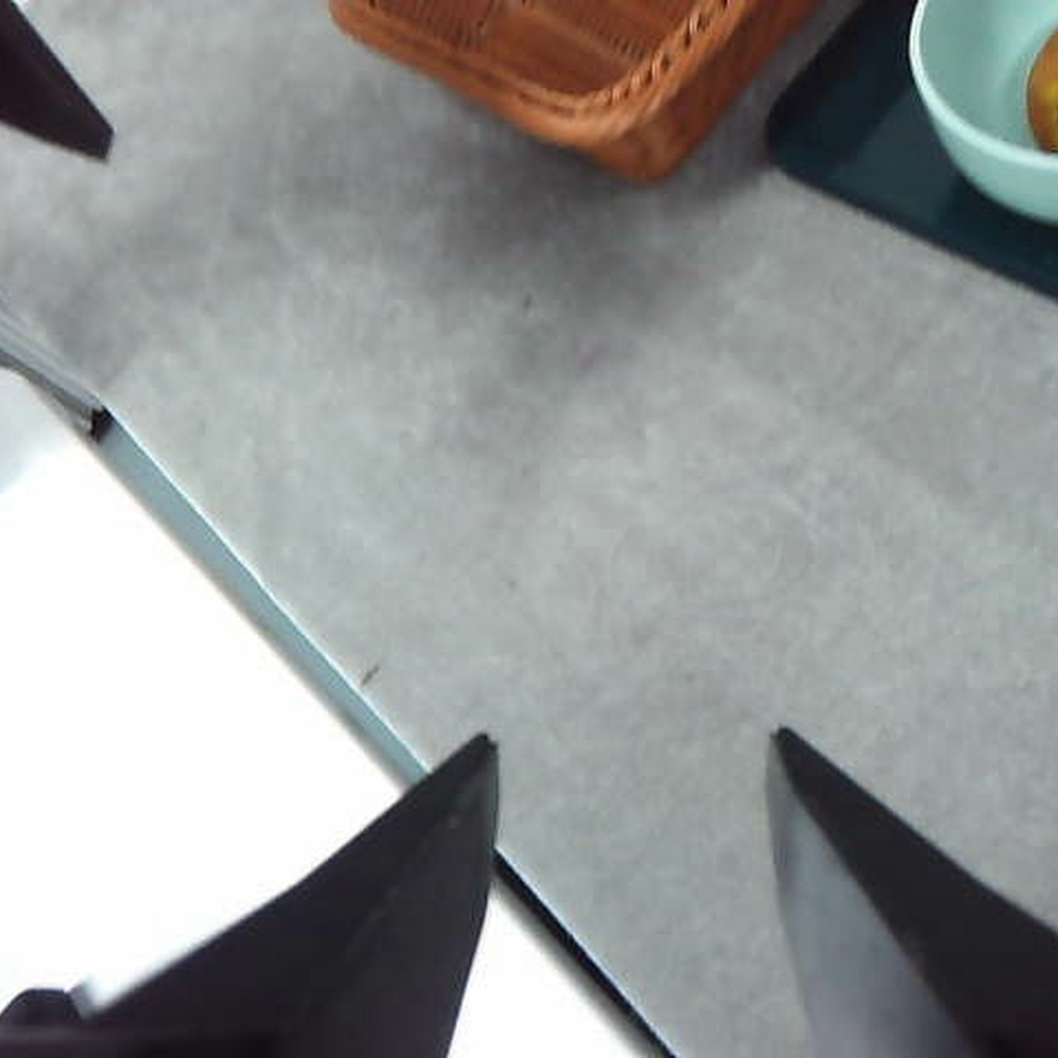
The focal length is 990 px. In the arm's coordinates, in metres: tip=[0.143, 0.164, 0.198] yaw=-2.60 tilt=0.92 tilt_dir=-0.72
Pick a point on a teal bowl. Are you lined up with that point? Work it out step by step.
Teal bowl: pixel (975, 49)
Going straight down, the gripper lands at: (869, 928)
Gap right in the image ≈ 0.070 m
Gap up in the image ≈ 0.265 m
Image right, in the arm's axes = (cos(yaw), sin(yaw)) = (cos(-2.60), sin(-2.60)) = (-0.857, -0.516)
Image up, in the arm's axes = (-sin(yaw), cos(yaw)) = (0.516, -0.857)
Move = gap right · image right + gap up · image up = 0.070 · (-0.857, -0.516) + 0.265 · (0.516, -0.857) = (0.077, -0.263) m
New position = tip + move = (0.143, 0.164) + (0.077, -0.263) = (0.220, -0.099) m
Length of the move = √(0.077² + (-0.263)²) = 0.274 m
Lined up (within 0.02 m)? 0.274 ≥ 0.02, so no
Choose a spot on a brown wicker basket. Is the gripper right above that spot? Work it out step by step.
Brown wicker basket: pixel (646, 89)
Going straight down, the gripper lands at: (869, 928)
Gap right in the image ≈ -0.035 m
Gap up in the image ≈ 0.262 m
Image right, in the arm's axes = (cos(yaw), sin(yaw)) = (cos(-2.60), sin(-2.60)) = (-0.857, -0.516)
Image up, in the arm's axes = (-sin(yaw), cos(yaw)) = (0.516, -0.857)
Move = gap right · image right + gap up · image up = -0.035 · (-0.857, -0.516) + 0.262 · (0.516, -0.857) = (0.165, -0.206) m
New position = tip + move = (0.143, 0.164) + (0.165, -0.206) = (0.308, -0.042) m
Length of the move = √(0.165² + (-0.206)²) = 0.264 m
Lined up (within 0.02 m)? 0.264 ≥ 0.02, so no
